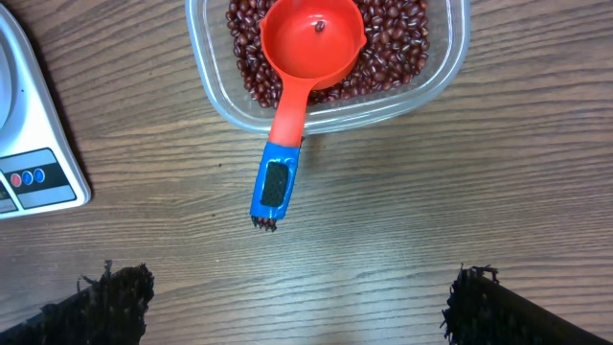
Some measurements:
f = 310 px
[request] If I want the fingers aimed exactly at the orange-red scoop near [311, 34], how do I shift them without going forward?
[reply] right 0.4 centimetres, up 6.8 centimetres
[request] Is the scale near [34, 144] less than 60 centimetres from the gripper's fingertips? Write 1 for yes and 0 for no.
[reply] 1
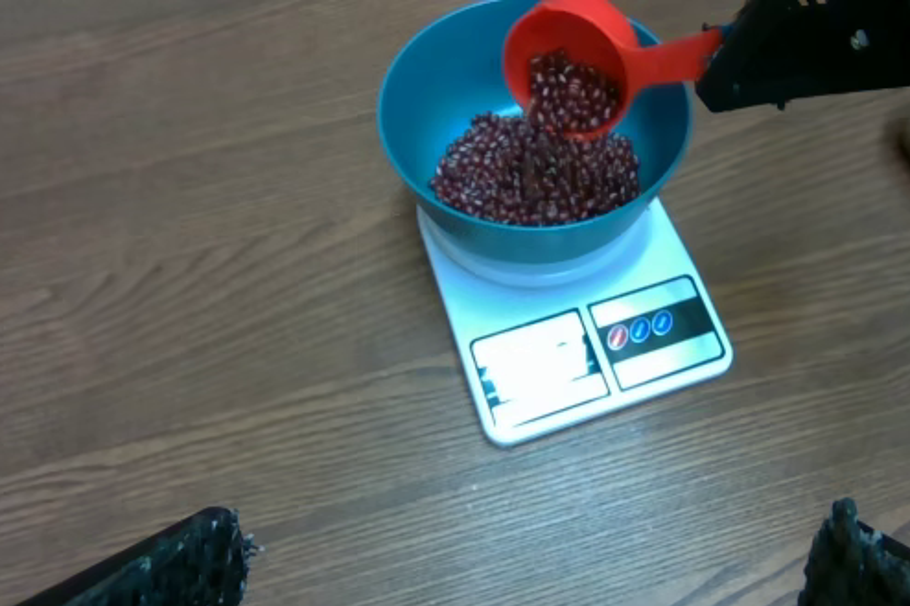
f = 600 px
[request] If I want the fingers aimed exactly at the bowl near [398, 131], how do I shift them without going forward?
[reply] left 7.7 centimetres, up 2.7 centimetres
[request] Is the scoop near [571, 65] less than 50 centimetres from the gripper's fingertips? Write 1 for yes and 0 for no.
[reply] 1
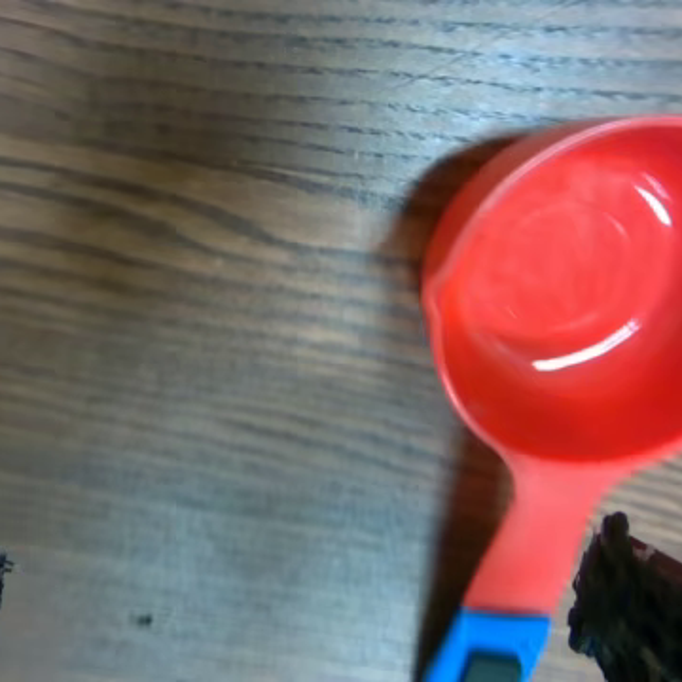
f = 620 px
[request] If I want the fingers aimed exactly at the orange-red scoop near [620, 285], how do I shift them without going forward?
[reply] right 6.9 centimetres, up 2.6 centimetres
